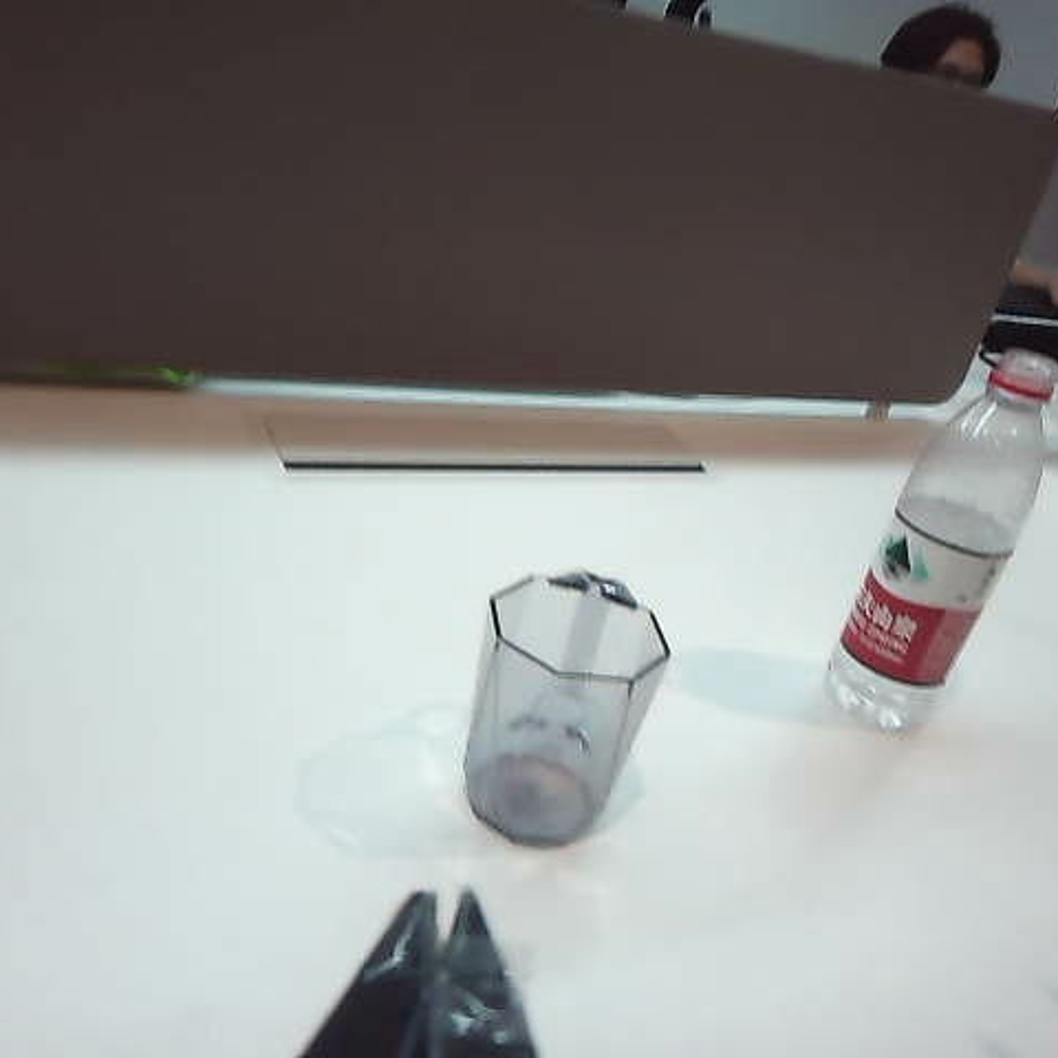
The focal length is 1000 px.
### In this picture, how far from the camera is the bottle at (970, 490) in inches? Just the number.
21

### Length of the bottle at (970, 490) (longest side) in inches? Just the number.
9

